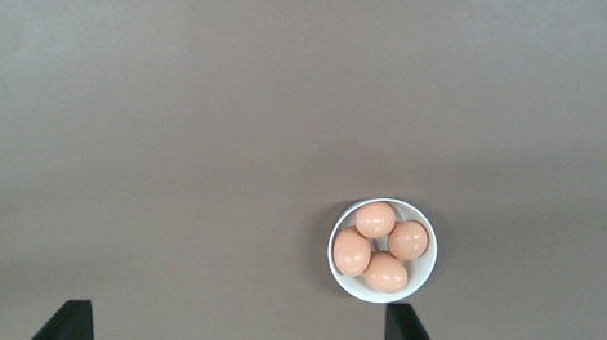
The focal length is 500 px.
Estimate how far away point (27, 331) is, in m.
0.597
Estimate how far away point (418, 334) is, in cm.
12.6
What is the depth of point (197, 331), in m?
0.598
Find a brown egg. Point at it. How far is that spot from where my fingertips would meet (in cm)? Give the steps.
Where the fingertips would meet: pixel (243, 313), depth ≈ 16.4 cm
Brown egg: pixel (385, 274), depth ≈ 52.9 cm
Forward = object depth - fingertip depth = 52.9 - 16.4 = 36.5 cm
Right of the fingertips ≈ 12.8 cm
Down from the fingertips ≈ 9.2 cm
Straight-line distance = √(forward² + right² + down²) = √(36.5² + 12.8² + 9.2²) = 39.8 cm
